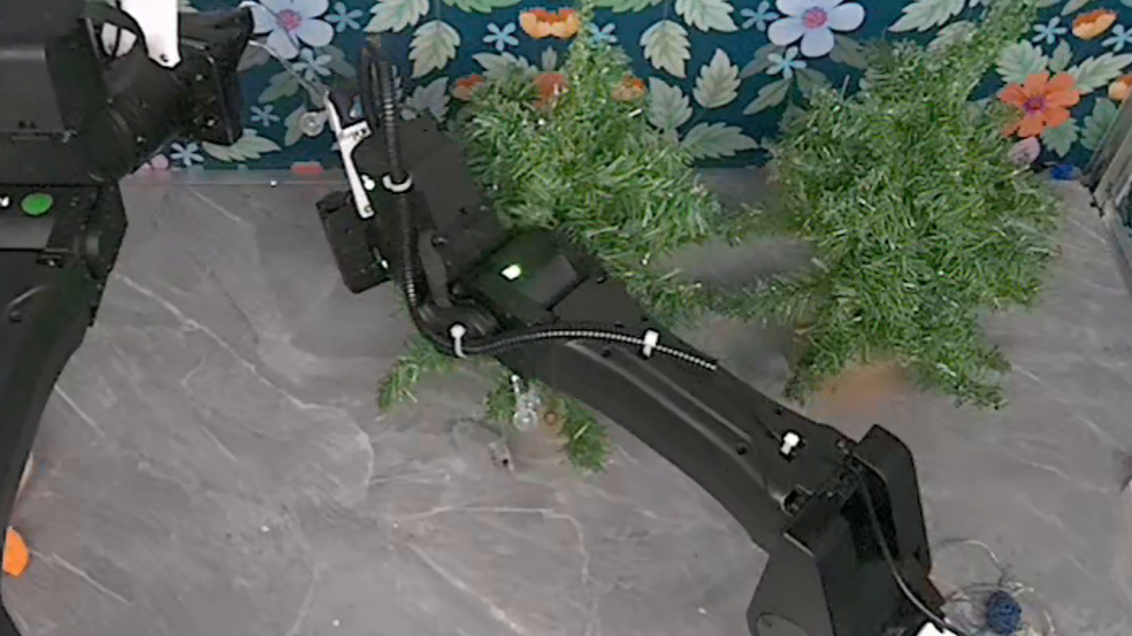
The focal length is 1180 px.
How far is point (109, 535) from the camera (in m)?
0.982
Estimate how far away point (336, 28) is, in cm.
112.9
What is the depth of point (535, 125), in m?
0.749
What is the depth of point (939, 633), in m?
0.650
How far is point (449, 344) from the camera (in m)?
0.709
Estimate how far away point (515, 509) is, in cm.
99.2
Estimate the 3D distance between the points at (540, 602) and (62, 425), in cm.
45.1
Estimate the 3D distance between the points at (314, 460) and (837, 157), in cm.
49.9
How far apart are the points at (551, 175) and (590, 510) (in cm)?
32.8
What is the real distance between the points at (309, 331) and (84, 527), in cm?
26.2
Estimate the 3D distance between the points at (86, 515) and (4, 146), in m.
0.464
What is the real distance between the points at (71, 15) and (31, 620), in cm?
53.3
